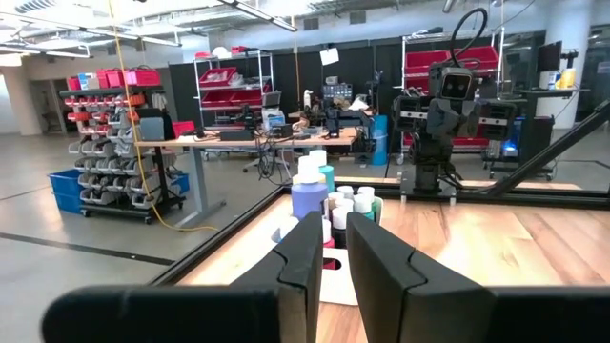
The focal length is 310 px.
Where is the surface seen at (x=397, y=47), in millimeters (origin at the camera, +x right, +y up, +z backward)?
(1295, 1826, -4405)

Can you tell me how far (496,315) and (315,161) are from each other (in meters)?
0.441

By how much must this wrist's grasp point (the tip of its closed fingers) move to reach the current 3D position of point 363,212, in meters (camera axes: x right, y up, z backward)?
(0.076, -0.040, -0.364)

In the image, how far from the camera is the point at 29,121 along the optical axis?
5199mm

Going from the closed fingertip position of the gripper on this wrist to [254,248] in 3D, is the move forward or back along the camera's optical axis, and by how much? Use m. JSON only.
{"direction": "forward", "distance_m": 0.443}

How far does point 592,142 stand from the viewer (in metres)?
4.528

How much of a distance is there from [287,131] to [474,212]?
186.8 cm

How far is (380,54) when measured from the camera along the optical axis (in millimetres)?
4479

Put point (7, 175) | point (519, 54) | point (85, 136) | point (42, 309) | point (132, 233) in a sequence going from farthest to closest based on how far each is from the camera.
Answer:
1. point (7, 175)
2. point (519, 54)
3. point (85, 136)
4. point (132, 233)
5. point (42, 309)

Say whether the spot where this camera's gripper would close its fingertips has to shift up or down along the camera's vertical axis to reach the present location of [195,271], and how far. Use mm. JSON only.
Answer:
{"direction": "down", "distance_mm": 134}

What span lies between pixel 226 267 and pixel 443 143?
515 millimetres

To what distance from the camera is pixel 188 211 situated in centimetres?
316.9

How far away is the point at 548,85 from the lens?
3386 millimetres

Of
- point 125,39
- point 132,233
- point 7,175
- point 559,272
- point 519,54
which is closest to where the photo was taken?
point 559,272

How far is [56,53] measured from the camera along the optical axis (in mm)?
5045

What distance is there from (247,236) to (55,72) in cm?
666.2

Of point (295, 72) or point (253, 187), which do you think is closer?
point (253, 187)

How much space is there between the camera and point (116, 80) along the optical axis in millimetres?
2670

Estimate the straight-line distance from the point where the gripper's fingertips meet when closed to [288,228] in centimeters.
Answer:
29.0

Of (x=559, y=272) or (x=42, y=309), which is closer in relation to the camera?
(x=559, y=272)

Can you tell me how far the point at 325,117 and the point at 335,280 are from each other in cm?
199.8

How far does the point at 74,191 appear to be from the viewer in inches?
126.92

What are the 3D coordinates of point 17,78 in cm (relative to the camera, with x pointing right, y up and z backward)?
(-479.5, 158.6, -506.1)

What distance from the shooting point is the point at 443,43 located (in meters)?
4.185

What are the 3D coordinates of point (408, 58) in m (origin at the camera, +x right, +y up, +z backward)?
(1.383, 1.590, -4.214)

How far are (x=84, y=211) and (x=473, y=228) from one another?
3.763m

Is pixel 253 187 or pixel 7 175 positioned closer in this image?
pixel 253 187
